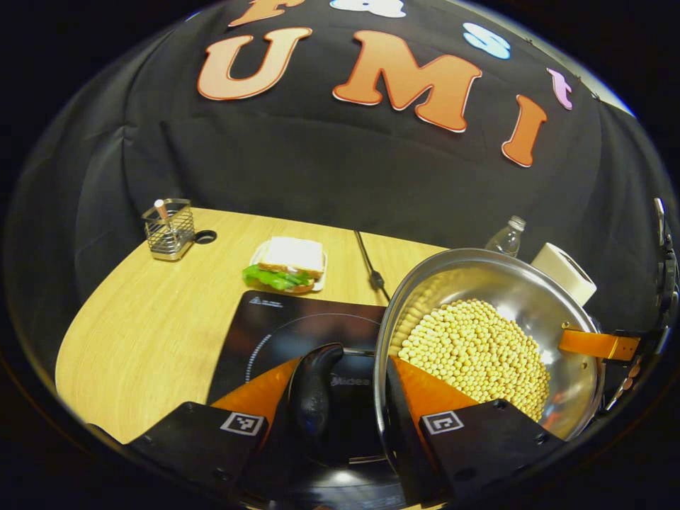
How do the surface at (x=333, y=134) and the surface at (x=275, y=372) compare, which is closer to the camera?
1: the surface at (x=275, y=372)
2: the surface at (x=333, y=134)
1
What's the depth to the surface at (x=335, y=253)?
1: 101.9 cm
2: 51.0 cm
2
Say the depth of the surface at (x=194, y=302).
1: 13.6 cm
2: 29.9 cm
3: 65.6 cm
2
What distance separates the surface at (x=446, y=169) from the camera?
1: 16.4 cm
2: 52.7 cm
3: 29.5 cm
2
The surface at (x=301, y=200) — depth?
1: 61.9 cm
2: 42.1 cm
1
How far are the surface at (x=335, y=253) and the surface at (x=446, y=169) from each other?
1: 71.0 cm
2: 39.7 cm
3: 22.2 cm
2
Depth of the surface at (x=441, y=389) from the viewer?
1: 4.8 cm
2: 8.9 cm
2
